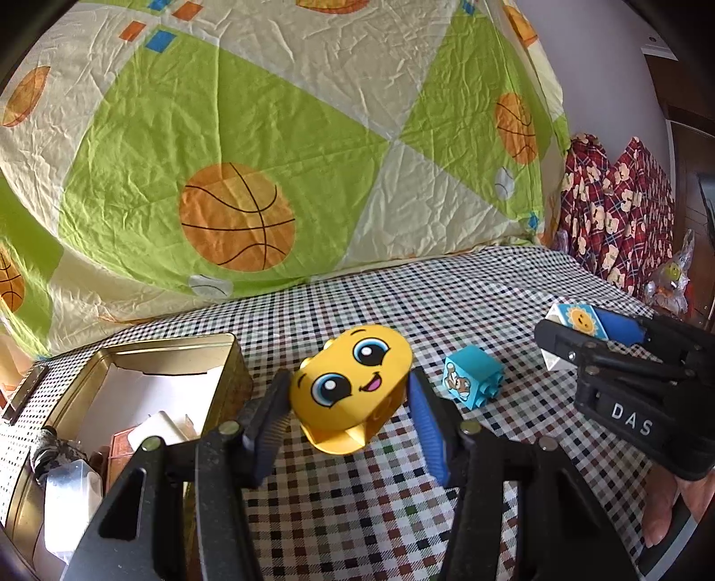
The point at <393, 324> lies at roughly 31.0 cm from the camera.
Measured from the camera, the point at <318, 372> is 11.6 cm away.
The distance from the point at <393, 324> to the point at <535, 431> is 19.4 cm.
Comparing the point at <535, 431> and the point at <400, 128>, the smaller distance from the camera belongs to the point at <535, 431>.
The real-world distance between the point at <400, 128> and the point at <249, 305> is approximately 35.2 cm.
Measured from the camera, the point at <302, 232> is 36.5 cm away.
